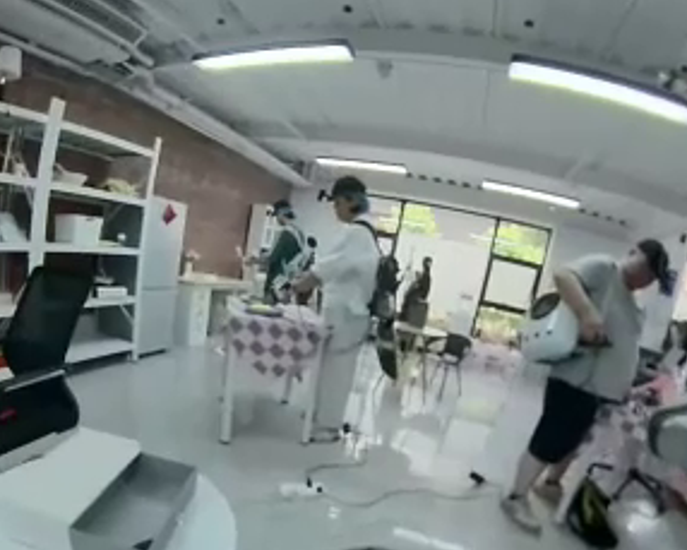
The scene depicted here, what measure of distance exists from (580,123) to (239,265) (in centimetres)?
475.1

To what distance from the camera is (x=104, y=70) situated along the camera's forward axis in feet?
9.70

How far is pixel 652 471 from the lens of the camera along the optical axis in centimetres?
227.4

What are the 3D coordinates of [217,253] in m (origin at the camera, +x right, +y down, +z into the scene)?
(-1.778, -0.348, 5.134)

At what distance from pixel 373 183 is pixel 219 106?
99.75 inches

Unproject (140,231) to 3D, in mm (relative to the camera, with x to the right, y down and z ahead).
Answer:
(-1839, -460, 3179)

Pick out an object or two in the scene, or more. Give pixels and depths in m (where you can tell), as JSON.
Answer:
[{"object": "office chair", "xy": [18, 392]}, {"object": "open grey box", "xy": [126, 505], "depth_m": 0.540}]

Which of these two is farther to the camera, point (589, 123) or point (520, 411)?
point (520, 411)

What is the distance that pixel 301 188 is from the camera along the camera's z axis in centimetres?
631.3

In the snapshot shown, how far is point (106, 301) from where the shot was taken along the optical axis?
283.2cm

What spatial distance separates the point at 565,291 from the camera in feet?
5.35

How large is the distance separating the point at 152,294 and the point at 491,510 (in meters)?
3.44

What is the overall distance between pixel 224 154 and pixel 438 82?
9.945ft

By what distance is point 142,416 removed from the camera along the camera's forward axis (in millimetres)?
2174

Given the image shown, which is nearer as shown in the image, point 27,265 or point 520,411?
point 27,265

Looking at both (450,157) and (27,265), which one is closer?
(27,265)

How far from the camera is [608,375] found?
1.54 metres

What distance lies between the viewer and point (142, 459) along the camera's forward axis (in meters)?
0.64
